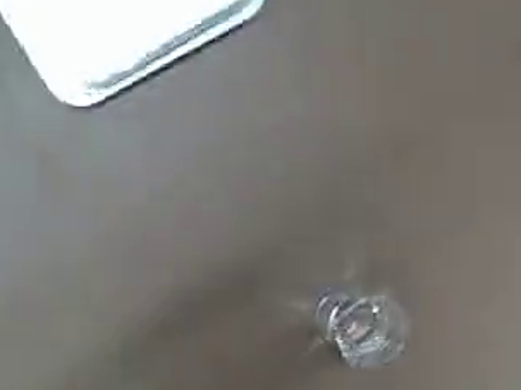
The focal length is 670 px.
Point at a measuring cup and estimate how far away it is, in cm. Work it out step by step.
Position in the image: (356, 327)
Endpoints: (361, 292), (361, 366)
Apparent span = 366 − 292 = 74 px
Real span ≈ 5.7 cm
Depth = focal length × real span ÷ apparent span = 670 × 5.7 ÷ 74 = 51.6 cm
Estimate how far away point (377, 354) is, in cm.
51.2
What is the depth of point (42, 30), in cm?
39.5
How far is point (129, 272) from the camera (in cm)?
45.0
